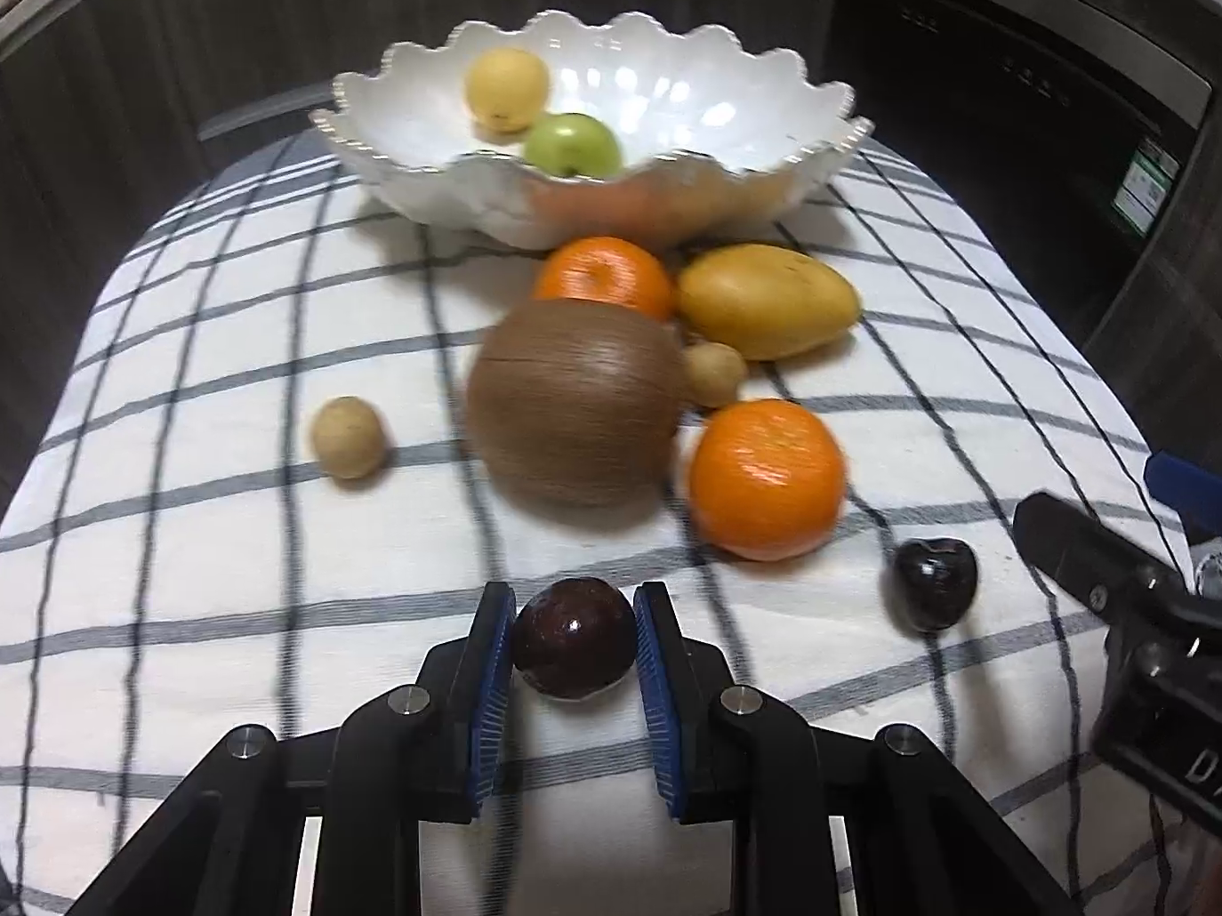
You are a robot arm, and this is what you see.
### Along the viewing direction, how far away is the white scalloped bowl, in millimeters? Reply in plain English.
294 mm, roughly.

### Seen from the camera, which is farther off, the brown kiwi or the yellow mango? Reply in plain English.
the yellow mango

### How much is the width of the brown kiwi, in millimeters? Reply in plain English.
Maybe 55 mm.

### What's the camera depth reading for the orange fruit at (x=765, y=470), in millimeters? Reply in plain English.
Around 131 mm.

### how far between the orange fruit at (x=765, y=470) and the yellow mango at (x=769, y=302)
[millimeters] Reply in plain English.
My estimate is 74 mm.

